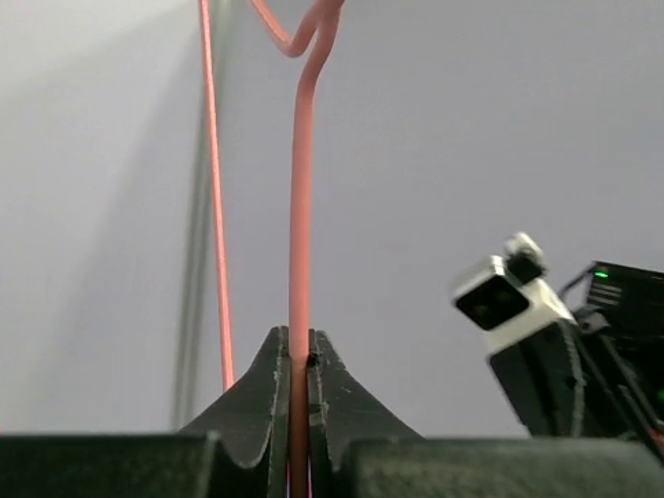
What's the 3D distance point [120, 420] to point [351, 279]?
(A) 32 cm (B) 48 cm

B

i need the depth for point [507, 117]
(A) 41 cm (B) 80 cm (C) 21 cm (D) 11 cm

B

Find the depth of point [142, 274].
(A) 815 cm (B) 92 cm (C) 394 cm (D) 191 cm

B

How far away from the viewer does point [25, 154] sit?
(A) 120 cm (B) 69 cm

B

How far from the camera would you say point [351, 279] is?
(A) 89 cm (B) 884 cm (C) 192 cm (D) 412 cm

A

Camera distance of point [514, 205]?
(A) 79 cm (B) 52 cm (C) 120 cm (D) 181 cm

A

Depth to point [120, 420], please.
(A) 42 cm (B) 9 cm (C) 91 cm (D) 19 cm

C

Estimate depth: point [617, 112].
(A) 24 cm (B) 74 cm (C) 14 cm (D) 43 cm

B

